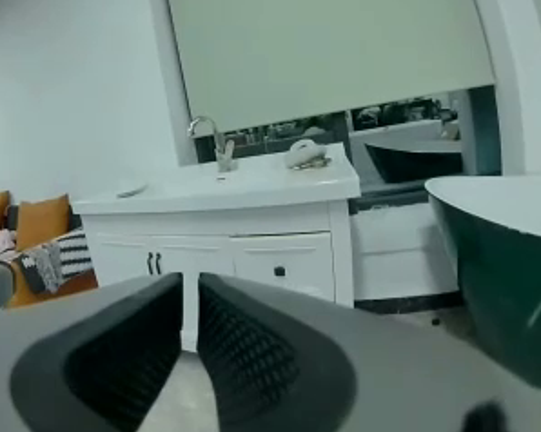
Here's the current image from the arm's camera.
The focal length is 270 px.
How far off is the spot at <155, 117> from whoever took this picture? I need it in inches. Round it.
50 inches
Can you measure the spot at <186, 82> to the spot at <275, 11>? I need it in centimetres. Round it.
63 centimetres
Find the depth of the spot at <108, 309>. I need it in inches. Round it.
3 inches
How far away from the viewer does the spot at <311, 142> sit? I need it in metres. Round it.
1.06 metres
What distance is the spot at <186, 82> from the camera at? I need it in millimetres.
1366 millimetres
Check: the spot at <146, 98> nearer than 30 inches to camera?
No
